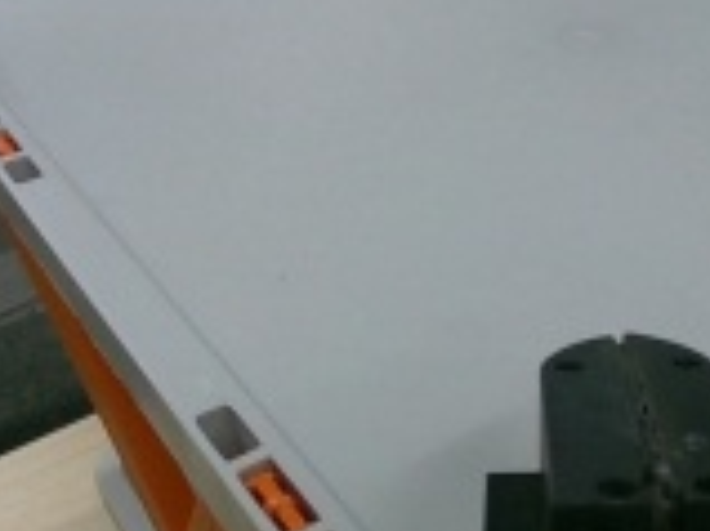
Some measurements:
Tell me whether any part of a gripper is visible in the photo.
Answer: Yes, part of a dark gripper is visible.
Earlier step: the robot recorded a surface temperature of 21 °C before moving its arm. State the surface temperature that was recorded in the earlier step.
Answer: The recorded surface temperature was 21 °C.
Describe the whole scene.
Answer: A plain, pale grey surface fills most of the view, with a raised edge along the left that has small rectangular slots, some showing orange parts. Part of a dark gripper sits at the lower right. Beyond the edge at the lower left are an orange panel, a light wooden surface and a dark area.
Looking at this photo, what's the depth of the surface at [435, 394]?
Answer: 10.9 cm
Of the surface at [247, 385] and the point at [672, 131], which is a longer way from the camera?
Answer: The point at [672, 131]
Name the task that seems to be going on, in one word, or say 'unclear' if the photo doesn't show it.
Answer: Unclear
